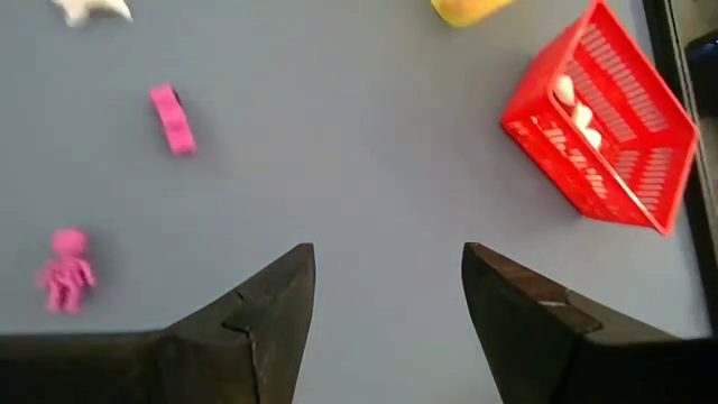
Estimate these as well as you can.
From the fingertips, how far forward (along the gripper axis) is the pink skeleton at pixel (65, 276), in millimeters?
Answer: 36
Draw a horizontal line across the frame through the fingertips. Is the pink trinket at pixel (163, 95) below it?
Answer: no
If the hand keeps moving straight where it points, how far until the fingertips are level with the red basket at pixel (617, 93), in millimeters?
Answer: 226
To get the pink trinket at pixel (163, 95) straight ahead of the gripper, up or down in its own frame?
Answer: up
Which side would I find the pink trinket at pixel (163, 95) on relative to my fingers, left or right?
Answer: left
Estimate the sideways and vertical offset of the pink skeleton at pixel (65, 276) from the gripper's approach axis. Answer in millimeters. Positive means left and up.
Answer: 134, -28
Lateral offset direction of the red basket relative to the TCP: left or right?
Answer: right
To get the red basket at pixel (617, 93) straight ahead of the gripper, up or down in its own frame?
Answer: up
